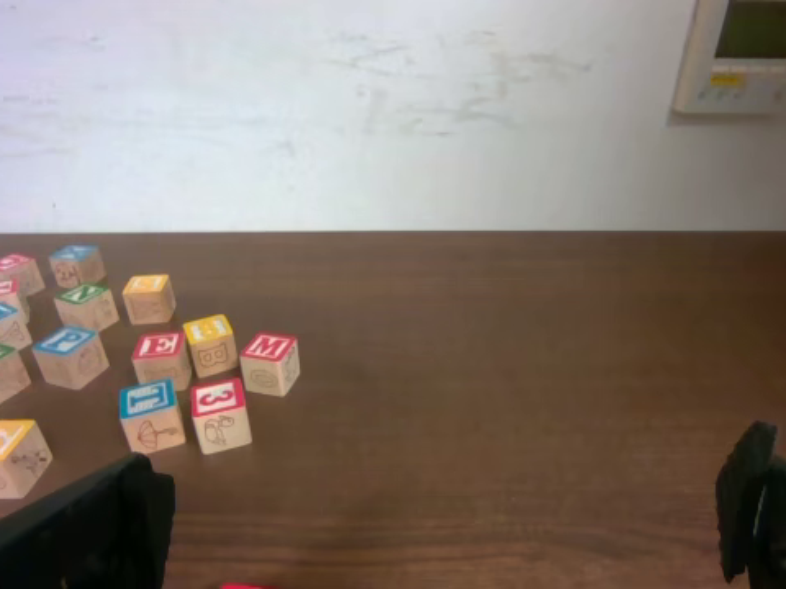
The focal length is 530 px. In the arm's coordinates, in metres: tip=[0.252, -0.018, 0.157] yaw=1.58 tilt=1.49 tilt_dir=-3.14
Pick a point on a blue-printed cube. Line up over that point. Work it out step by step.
Blue-printed cube: at (67, 352)
Spot straight below the gripper: below the picture
Offset right in the picture ≈ -0.240 m
Offset up in the picture ≈ 0.229 m
Picture right, in the arm's axes = (cos(yaw), sin(yaw)) = (cos(1.58), sin(1.58)) = (-0.009, 1.000)
Picture up, in the arm's axes = (-sin(yaw), cos(yaw)) = (-1.000, -0.009)
Move = offset right × picture right + offset up × picture up = -0.240 × (-0.009, 1.000) + 0.229 × (-1.000, -0.009) = (-0.227, -0.242) m
Goal = tip + move = (0.252, -0.018) + (-0.227, -0.242) = (0.025, -0.260) m
Length of the move = √((-0.227)² + (-0.242)²) = 0.332 m
Lined up already (within 0.02 m)? 0.332 ≥ 0.02, so no
